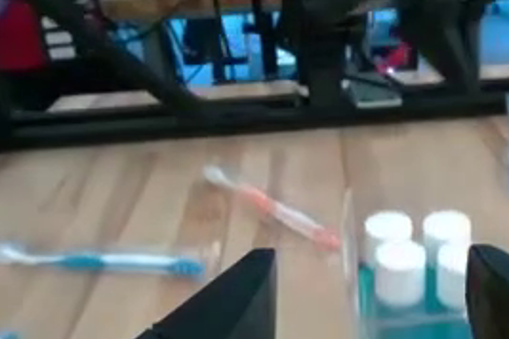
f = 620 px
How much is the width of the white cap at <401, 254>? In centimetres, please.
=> Looks like 2.2 centimetres.
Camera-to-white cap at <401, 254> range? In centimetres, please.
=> It's roughly 27.4 centimetres from the lens.
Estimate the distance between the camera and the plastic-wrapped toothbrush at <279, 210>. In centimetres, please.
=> About 51.0 centimetres.
